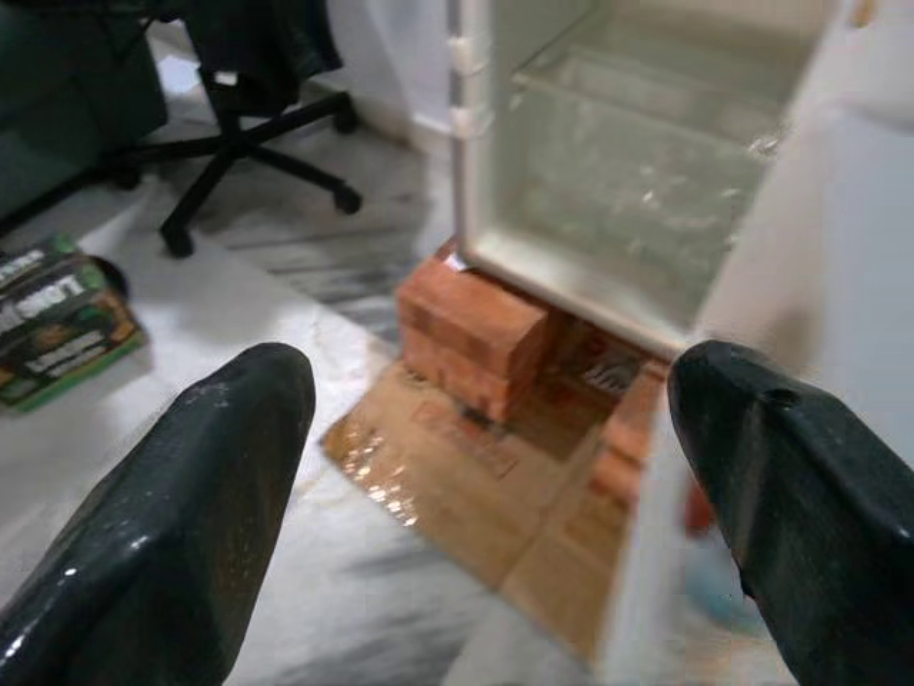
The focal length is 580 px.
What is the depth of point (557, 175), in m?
0.766
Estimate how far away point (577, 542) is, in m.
0.815
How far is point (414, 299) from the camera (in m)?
0.843
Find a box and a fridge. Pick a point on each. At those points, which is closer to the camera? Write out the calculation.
Box: at (57, 322), depth ≈ 94.2 cm
Fridge: at (643, 186), depth ≈ 70.2 cm
Depths: 70.2 < 94.2
Closer: fridge
